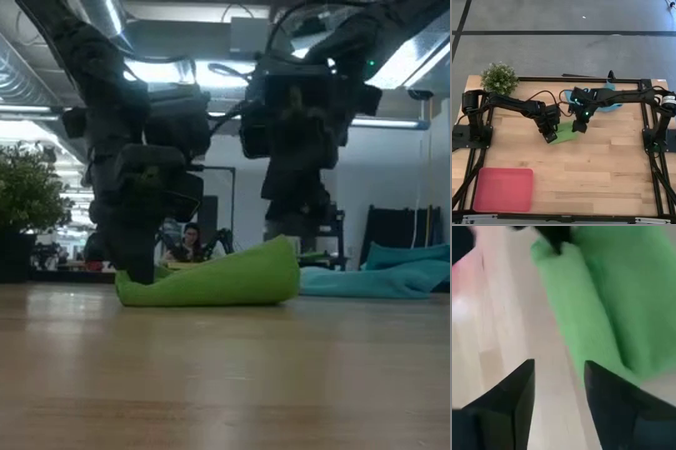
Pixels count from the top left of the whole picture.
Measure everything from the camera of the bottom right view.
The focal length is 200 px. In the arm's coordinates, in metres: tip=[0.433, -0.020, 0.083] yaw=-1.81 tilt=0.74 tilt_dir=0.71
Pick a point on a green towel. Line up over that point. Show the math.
Green towel: pixel (640, 307)
Spot straight below the gripper: (605, 363)
Offset right in the picture ~ 0.025 m
Offset up in the picture ~ 0.047 m
Picture right, in the arm's axes = (cos(yaw), sin(yaw)) = (cos(-1.81), sin(-1.81)) = (-0.237, -0.972)
Picture up, in the arm's axes = (-sin(yaw), cos(yaw)) = (0.972, -0.237)
Move = offset right * picture right + offset up * picture up = 0.025 * (-0.237, -0.972) + 0.047 * (0.972, -0.237) = (0.040, -0.035) m
Goal = tip + move = (0.433, -0.020) + (0.040, -0.035) = (0.473, -0.055) m
Distance to move = sqrt(0.040**2 + (-0.035)**2) = 0.053 m
Lined up already (within 0.02 m)? 0.053 >= 0.02, so no
